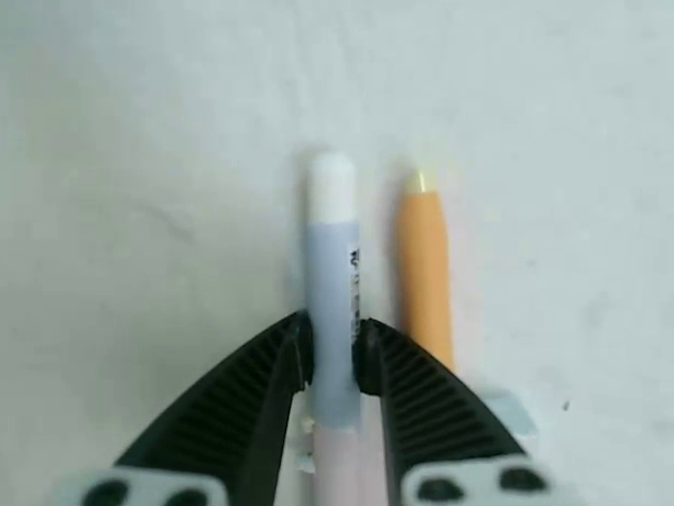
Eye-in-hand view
<question>I want to know how far the orange pencil at (426,279) is from the camera. No need to be exact.</question>
<answer>13 cm</answer>
<question>I want to know how far pixel (645,267) is from the camera. No need to be exact.</question>
<answer>13 cm</answer>
<question>How far from the camera would you say pixel (558,215) is? No need to be exact.</question>
<answer>13 cm</answer>
<question>Depth estimate for pixel (389,11), please. No need to be exact.</question>
<answer>12 cm</answer>
<question>Pixel (506,169) — depth? No need to be exact.</question>
<answer>13 cm</answer>
<question>How far from the camera would you say pixel (443,73) is? No need to be exact.</question>
<answer>12 cm</answer>
<question>How much distance separates the camera from pixel (188,272)? No need to be exact.</question>
<answer>14 cm</answer>
